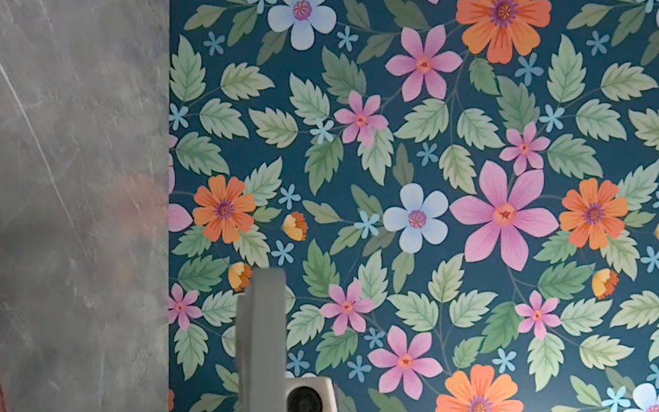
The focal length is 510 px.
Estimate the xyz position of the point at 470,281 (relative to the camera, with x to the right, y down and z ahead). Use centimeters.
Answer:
(18.9, 10.2, 72.3)

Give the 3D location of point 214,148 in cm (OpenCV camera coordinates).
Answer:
(-16.3, -7.0, 70.4)

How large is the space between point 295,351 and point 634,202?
491 millimetres

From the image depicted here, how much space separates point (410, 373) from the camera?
2.361ft

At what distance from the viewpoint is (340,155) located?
71.4 centimetres

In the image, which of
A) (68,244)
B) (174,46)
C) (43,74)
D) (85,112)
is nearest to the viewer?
(43,74)

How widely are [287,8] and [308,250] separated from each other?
0.983 ft

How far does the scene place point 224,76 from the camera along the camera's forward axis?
0.704m

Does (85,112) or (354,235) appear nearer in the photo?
(85,112)

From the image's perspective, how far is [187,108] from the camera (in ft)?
2.298

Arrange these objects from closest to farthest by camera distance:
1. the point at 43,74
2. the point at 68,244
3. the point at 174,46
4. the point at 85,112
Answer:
1. the point at 43,74
2. the point at 68,244
3. the point at 85,112
4. the point at 174,46

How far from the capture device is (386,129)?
0.717 metres

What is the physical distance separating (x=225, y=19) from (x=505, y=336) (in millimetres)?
558

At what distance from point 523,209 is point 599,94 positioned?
16.5 cm

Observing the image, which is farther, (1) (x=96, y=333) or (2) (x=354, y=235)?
(2) (x=354, y=235)

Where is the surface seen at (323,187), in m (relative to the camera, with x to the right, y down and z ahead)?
(-0.014, -0.019, 0.713)

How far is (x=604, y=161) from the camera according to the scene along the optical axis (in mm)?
732

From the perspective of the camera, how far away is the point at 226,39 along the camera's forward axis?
0.704m

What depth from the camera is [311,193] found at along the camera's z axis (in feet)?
2.336

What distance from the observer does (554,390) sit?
731mm

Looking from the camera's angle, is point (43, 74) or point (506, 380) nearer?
point (43, 74)

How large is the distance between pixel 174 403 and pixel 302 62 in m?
0.485

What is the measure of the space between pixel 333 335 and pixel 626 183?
432mm
